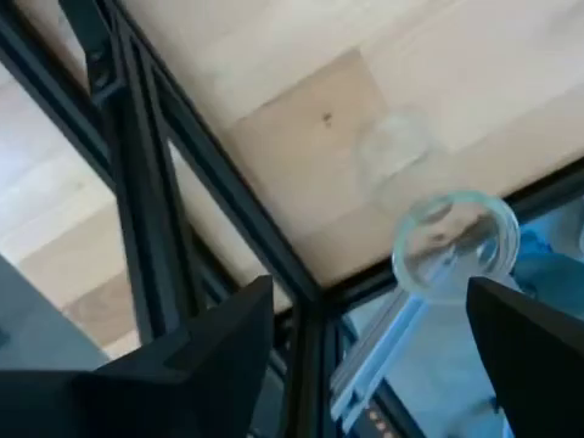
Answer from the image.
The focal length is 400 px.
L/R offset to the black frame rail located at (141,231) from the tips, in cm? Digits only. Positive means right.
-8.6
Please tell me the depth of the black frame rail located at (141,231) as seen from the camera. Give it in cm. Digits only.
15.3
